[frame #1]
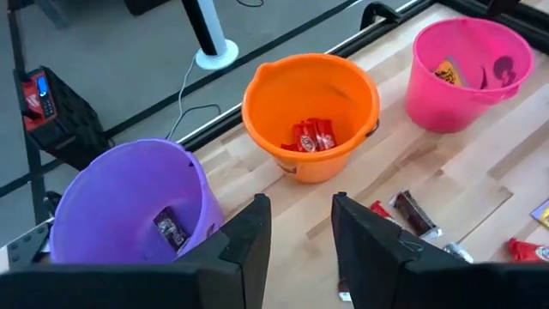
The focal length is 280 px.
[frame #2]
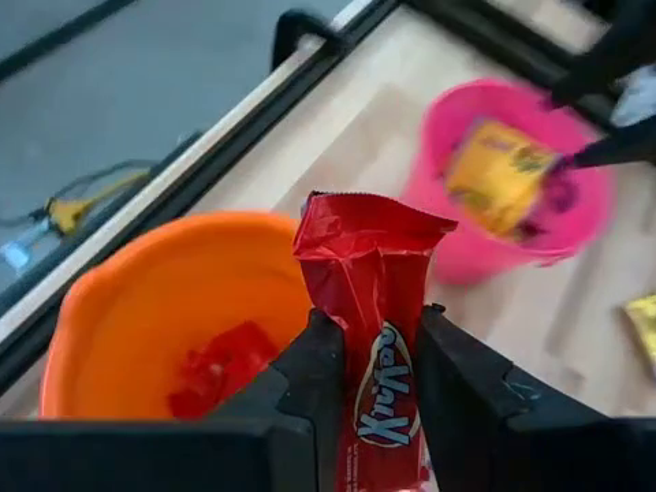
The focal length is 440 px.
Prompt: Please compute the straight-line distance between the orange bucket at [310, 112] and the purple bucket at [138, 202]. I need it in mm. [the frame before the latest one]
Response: around 291 mm

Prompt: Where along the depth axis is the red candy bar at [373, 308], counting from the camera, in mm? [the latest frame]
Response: around 92 mm

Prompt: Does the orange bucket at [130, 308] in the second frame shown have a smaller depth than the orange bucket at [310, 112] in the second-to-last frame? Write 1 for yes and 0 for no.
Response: 1

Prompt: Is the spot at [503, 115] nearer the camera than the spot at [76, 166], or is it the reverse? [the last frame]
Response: the spot at [503, 115]

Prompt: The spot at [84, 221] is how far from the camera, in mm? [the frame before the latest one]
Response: around 332 mm

